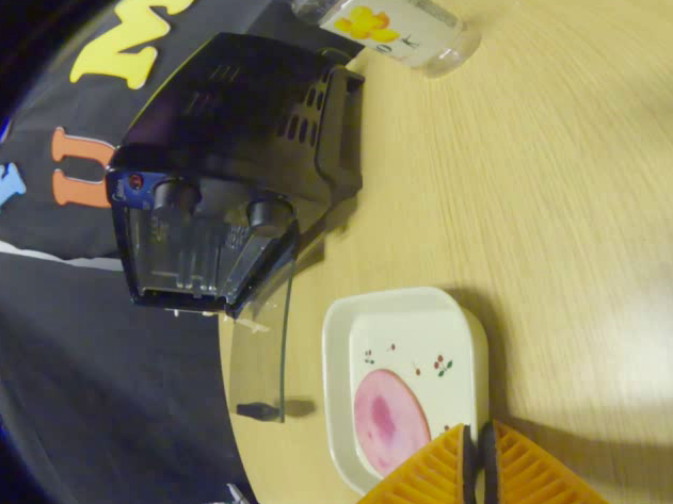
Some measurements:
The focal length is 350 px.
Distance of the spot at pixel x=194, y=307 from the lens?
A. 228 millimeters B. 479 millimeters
B
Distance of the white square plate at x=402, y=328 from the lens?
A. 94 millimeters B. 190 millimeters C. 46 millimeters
B
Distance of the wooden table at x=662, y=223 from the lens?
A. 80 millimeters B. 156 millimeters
A
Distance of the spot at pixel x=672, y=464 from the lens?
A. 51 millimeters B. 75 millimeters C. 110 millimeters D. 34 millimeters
A
